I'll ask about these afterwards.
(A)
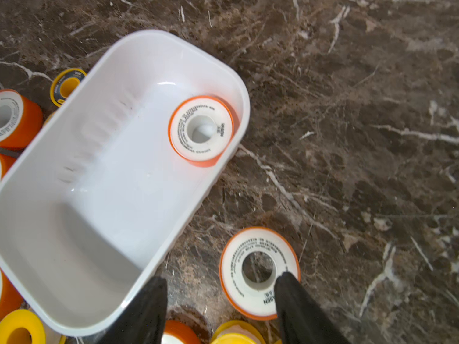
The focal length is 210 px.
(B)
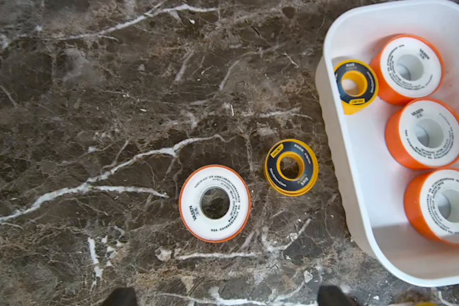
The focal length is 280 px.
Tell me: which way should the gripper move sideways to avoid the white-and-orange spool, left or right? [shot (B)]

left

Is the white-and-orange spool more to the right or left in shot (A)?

left

